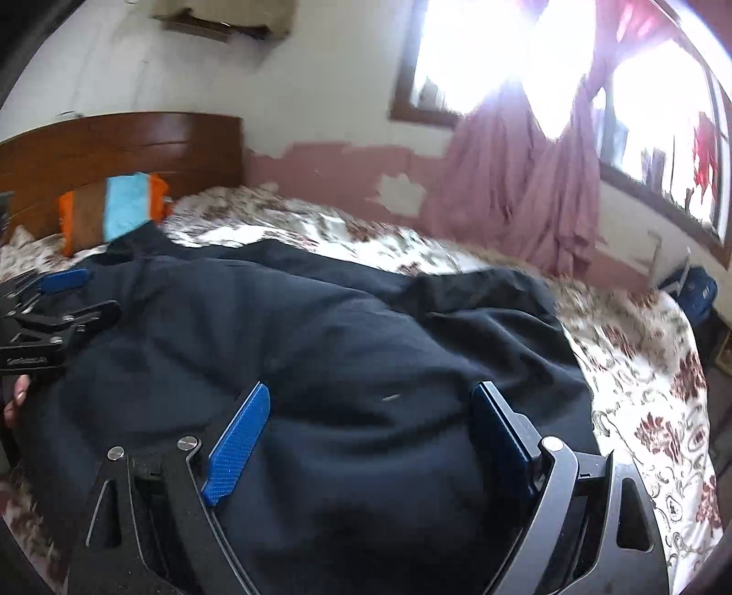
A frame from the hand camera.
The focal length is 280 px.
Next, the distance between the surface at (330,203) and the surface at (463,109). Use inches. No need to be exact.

29in.

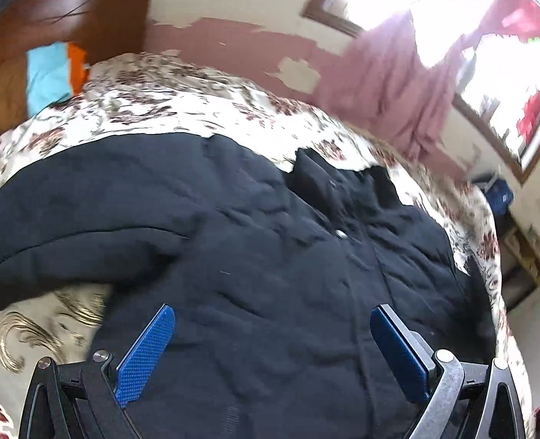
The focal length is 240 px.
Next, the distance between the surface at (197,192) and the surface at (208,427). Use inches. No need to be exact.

8in.

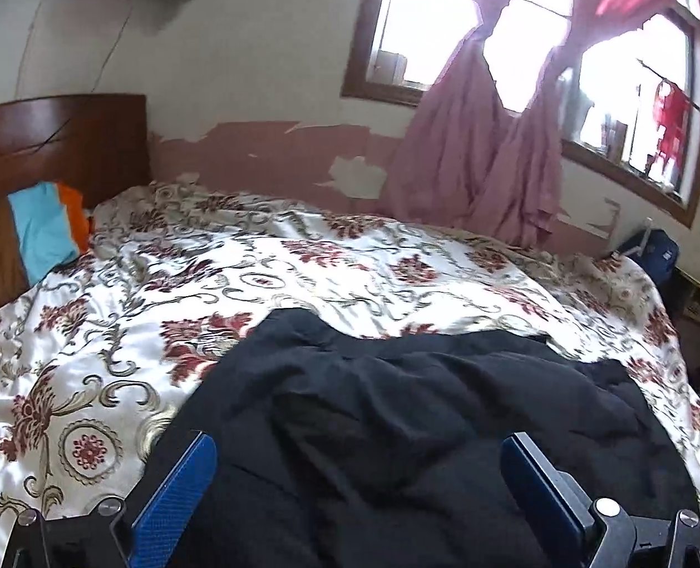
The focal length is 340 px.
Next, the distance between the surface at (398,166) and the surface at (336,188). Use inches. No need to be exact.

10in.

